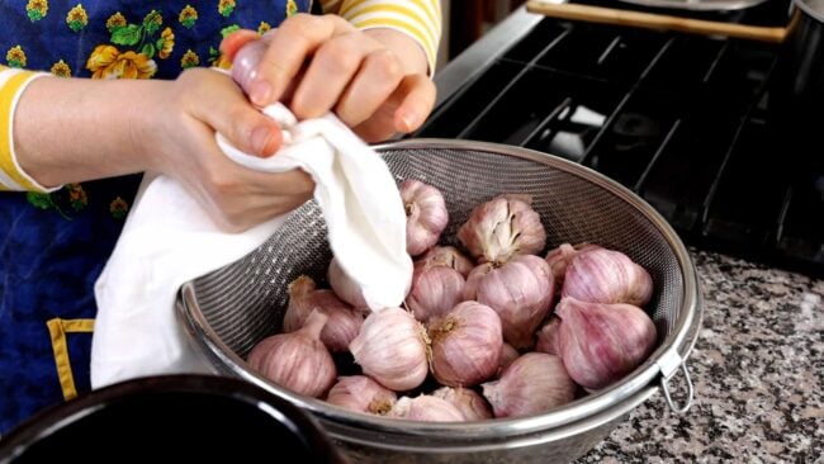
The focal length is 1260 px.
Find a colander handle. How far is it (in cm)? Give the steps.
Location: (668, 374)
Edges: (668, 351), (682, 412)
Apparent size = sqrt((682 - 668)^2 + (412 - 351)^2) = 63 px
True size ≈ 3.3 cm
Distance from the camera = focal length * true size / apparent size = 1260 * 3.3 / 63 = 66.0 cm
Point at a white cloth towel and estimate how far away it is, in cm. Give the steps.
Location: (206, 249)
Edges: (96, 317), (391, 175)
Apparent size = sqrt((391 - 96)^2 + (317 - 175)^2) = 327 px
True size ≈ 18.2 cm
Distance from the camera = focal length * true size / apparent size = 1260 * 18.2 / 327 = 70.1 cm
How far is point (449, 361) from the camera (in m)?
0.717
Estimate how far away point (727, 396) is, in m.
0.794
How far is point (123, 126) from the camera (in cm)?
67.2
